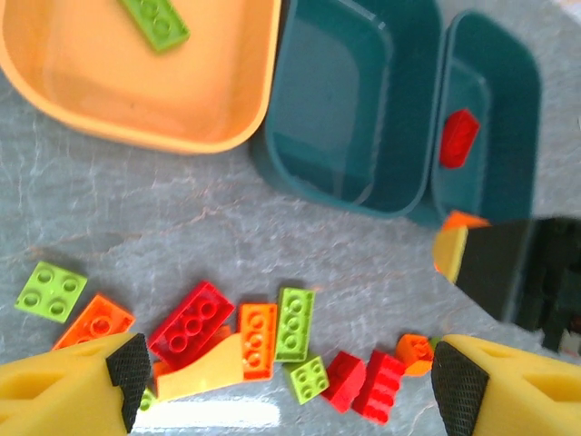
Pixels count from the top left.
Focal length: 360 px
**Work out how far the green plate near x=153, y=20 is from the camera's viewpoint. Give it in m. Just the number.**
0.276

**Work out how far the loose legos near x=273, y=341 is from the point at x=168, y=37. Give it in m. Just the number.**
0.265

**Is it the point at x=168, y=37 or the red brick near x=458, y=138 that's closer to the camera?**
point at x=168, y=37

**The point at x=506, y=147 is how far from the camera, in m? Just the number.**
0.441

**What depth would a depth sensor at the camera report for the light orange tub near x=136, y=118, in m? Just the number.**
0.278

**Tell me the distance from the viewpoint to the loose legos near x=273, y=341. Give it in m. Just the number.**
0.311

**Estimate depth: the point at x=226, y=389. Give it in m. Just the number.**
0.303

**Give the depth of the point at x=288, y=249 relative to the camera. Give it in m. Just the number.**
0.336

